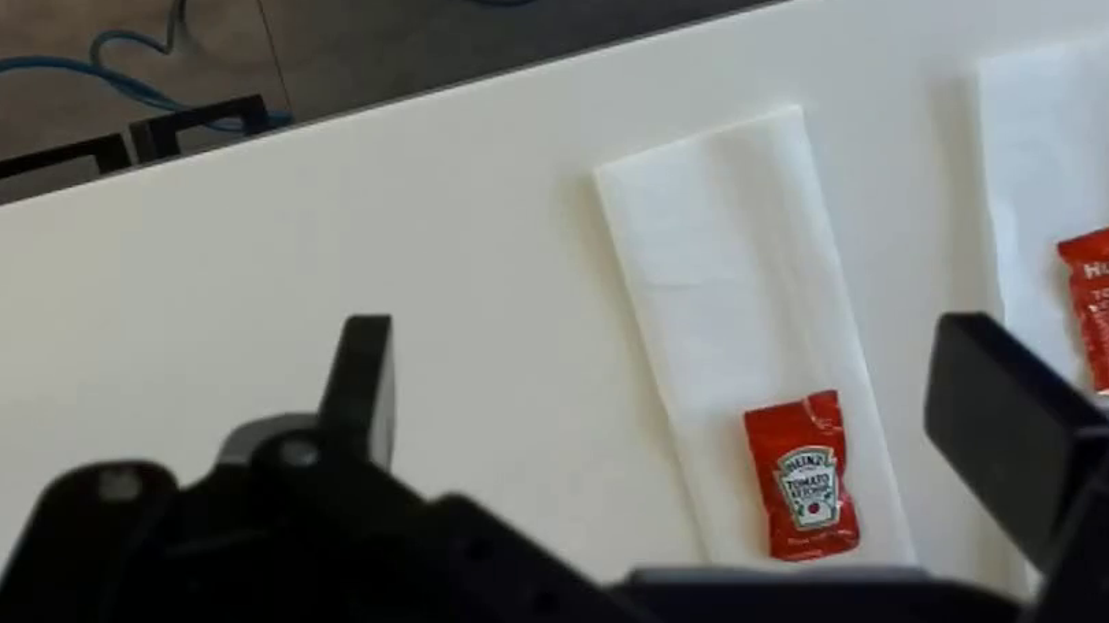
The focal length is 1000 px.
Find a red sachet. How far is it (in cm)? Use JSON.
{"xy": [796, 444], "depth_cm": 40.6}
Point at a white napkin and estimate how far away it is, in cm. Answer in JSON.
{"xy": [718, 218], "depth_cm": 39.2}
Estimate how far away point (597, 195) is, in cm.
39.5
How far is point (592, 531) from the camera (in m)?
0.423
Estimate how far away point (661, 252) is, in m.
0.396
